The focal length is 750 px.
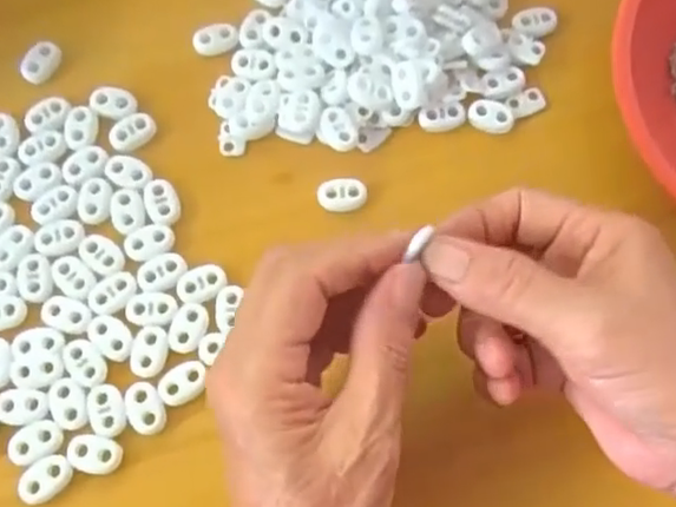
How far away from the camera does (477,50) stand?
0.36 meters

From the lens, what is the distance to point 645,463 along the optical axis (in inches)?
10.06

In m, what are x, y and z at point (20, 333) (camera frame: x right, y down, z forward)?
(-0.139, 0.035, 0.333)

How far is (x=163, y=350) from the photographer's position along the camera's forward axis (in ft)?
1.08

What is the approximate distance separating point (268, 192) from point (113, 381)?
11.2 cm

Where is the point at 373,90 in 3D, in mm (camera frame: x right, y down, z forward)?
(16, -76, 353)

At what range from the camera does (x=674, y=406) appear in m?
0.23

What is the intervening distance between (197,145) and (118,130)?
0.04 meters

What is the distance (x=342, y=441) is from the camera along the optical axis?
0.24 metres

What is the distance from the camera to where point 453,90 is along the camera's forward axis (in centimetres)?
36.2

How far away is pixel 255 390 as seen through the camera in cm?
23.8

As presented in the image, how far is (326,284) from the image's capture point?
251 millimetres

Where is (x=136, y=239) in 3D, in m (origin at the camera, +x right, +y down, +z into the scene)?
(-0.092, -0.006, 0.344)

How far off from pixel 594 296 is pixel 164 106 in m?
0.23

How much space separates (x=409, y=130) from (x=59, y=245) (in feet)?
0.56

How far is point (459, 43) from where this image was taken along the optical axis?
14.23 inches

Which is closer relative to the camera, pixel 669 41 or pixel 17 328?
pixel 17 328

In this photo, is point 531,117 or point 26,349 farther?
point 531,117

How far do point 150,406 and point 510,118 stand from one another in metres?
0.21

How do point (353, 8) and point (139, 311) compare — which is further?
point (353, 8)

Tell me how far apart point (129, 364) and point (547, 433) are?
18.2cm
